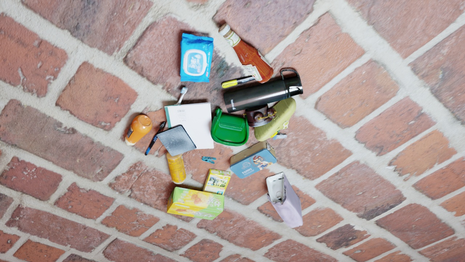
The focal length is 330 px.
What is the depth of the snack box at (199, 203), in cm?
138.8
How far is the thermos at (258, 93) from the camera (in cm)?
105.0
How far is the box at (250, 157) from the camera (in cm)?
126.0
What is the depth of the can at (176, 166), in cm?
126.9
